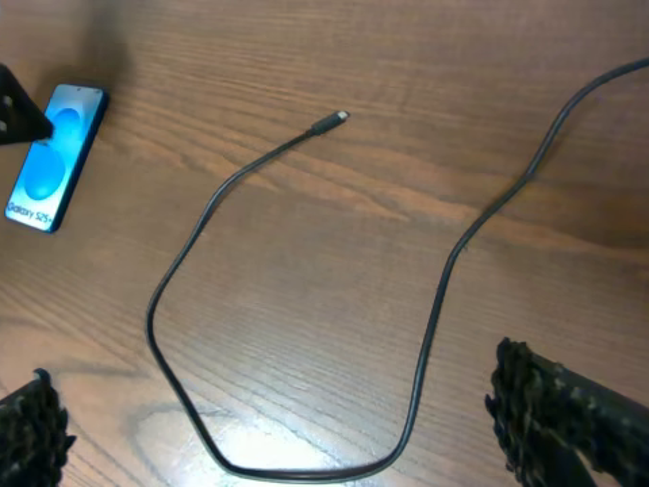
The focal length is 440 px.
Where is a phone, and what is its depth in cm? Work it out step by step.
Position in the image: (75, 110)
Edge pixels: (29, 225), (84, 87)
Apparent size = sqrt((84 - 29)^2 + (225 - 87)^2) = 149 px
Actual size ≈ 15.3 cm
Depth = focal length * actual size / apparent size = 440 * 15.3 / 149 = 45.2 cm
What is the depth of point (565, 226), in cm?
28.6
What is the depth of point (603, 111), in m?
0.293
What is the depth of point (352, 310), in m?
0.320
